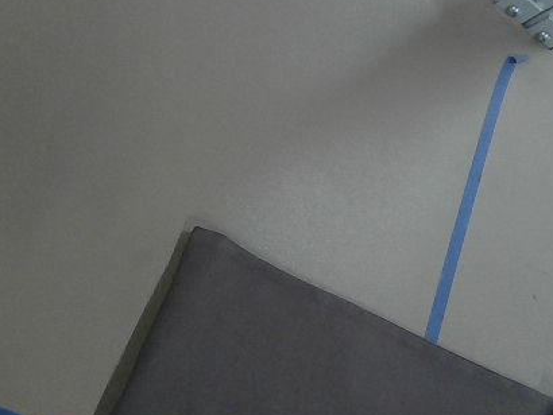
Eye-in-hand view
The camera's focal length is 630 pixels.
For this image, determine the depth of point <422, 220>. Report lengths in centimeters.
39 cm.
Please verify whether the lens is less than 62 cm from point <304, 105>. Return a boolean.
True
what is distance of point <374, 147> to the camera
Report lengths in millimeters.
383 mm.
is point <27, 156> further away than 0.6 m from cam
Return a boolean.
False
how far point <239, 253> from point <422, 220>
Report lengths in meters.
0.13 m.
